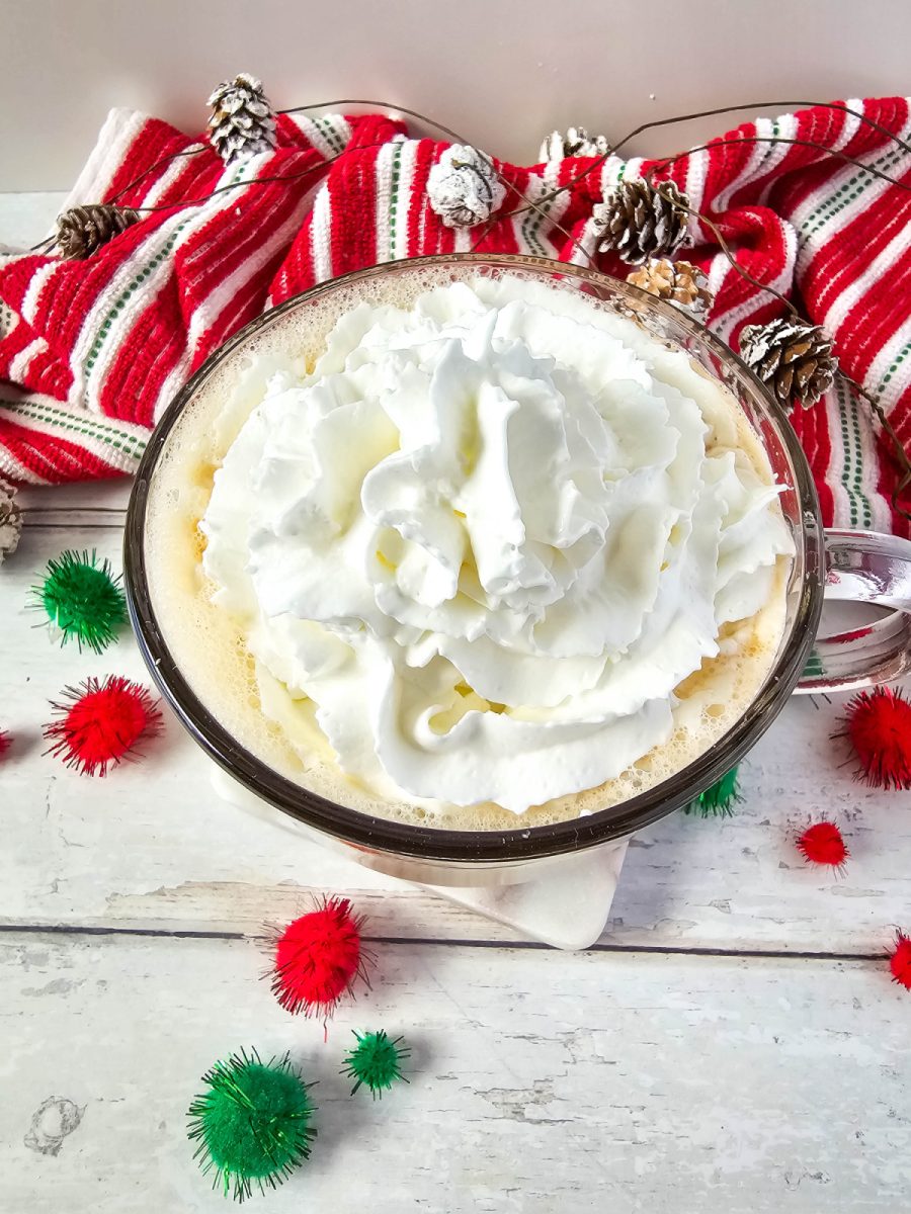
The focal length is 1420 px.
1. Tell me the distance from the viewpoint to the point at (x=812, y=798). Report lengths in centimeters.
26.9
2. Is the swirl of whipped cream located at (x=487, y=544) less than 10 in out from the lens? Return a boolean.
True
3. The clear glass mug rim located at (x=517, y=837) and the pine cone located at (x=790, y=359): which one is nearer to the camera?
clear glass mug rim
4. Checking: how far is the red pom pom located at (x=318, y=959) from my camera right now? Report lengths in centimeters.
25.0
